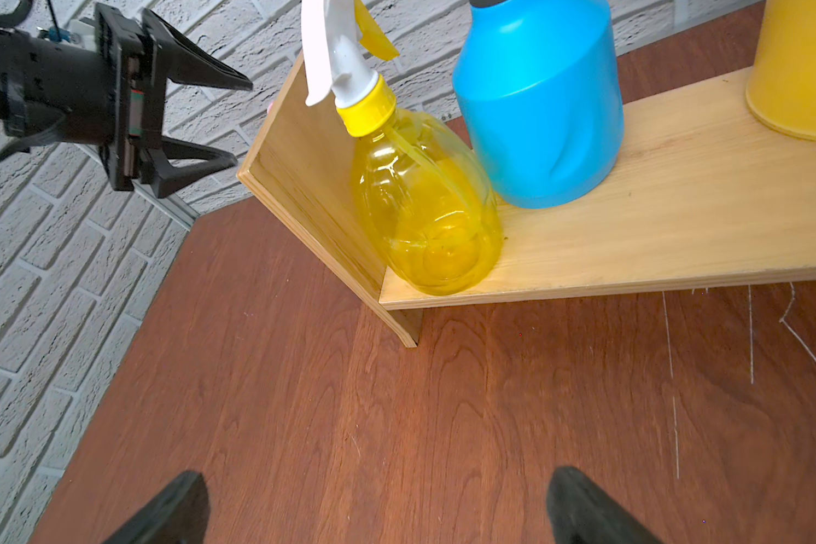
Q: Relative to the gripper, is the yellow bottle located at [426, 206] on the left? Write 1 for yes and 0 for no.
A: 0
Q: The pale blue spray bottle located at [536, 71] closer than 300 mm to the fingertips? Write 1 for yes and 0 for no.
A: 1
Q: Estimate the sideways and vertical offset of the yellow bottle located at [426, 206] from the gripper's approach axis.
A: Right by 0.026 m, then up by 0.024 m.
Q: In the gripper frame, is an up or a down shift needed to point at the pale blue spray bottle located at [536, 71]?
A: Up.
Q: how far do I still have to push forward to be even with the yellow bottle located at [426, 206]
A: 0.162 m.
